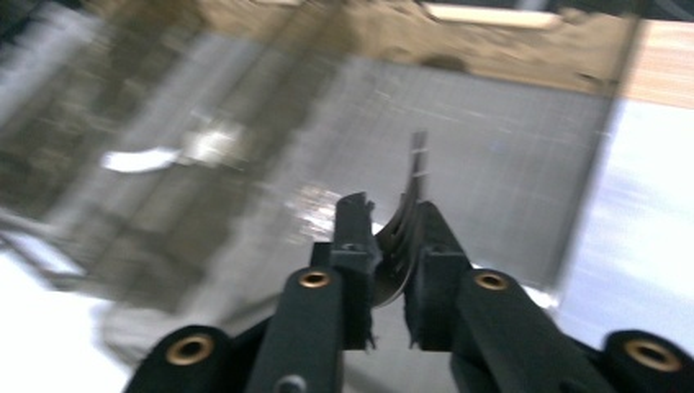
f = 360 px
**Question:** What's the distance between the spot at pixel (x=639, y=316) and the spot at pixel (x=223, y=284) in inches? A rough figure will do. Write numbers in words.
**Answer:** Nine inches.

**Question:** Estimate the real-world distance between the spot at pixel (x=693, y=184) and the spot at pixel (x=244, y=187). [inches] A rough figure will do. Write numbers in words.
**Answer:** Ten inches.

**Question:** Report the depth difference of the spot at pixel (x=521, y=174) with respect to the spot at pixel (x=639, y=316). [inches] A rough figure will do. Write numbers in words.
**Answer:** Two inches.

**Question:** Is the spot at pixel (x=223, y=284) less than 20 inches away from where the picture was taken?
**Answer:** Yes.

